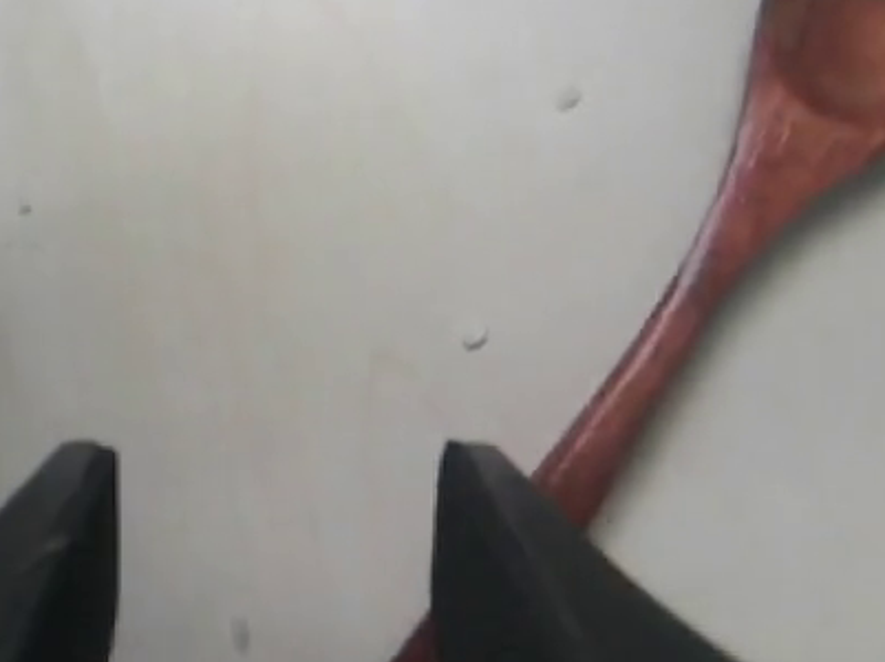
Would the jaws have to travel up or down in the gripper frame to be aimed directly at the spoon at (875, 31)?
up
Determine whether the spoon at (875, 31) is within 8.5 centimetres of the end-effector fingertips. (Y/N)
N
